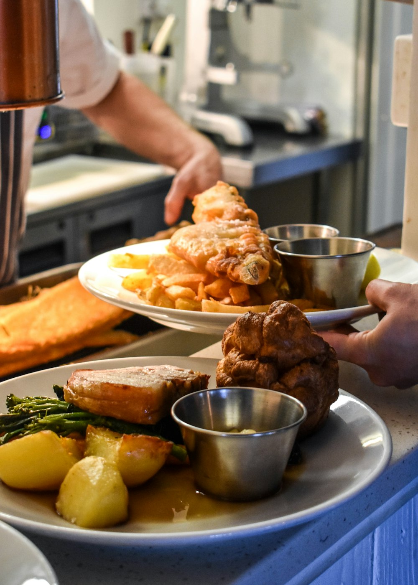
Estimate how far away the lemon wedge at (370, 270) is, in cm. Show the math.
Opposite edges: (373, 254), (363, 291)
Actual span ≈ 3.0 cm
Apparent span = √((373 − 363)² + (291 − 254)²) = 38 px
Focal length ≈ 1400 px
Depth = focal length × actual span ÷ apparent span = 1400 × 3.0 ÷ 38 = 110.5 cm
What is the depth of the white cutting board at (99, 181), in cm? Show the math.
Opposite edges: (26, 210), (171, 171)
Actual span ≈ 36.7 cm
Apparent span = √((171 − 26)² + (210 − 171)²) = 150 px
Depth = focal length × actual span ÷ apparent span = 1400 × 36.7 ÷ 150 = 342.5 cm
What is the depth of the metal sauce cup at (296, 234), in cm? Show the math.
Opposite edges: (269, 239), (336, 228)
Actual span ≈ 5.4 cm
Apparent span = √((336 − 269)² + (239 − 228)²) = 68 px
Depth = focal length × actual span ÷ apparent span = 1400 × 5.4 ÷ 68 = 111.2 cm
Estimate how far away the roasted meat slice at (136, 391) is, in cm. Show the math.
Opposite edges: (63, 395), (207, 387)
Actual span ≈ 8.6 cm
Apparent span = √((207 − 63)² + (395 − 387)²) = 144 px
Depth = focal length × actual span ÷ apparent span = 1400 × 8.6 ÷ 144 = 83.6 cm
